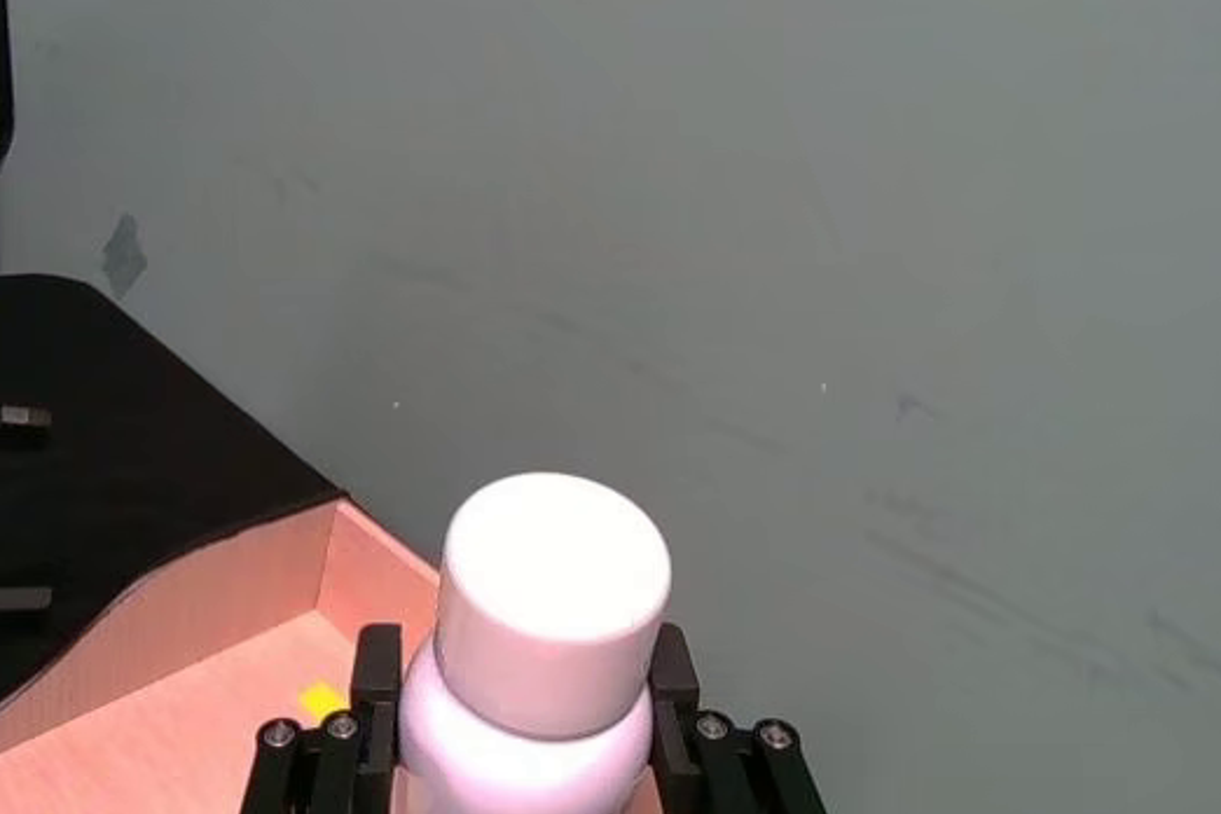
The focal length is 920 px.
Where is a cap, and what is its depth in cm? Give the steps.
Position in the image: (555, 588)
Edges: (515, 731), (578, 477)
Span in pixels = sqrt((578 - 515)^2 + (731 - 477)^2) = 262 px
Actual span: about 3.9 cm
Distance from the camera = focal length * actual span / span in pixels = 920 * 3.9 / 262 = 13.7 cm
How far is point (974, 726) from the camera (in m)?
0.374
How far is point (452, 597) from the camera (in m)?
0.134
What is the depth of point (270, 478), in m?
0.618
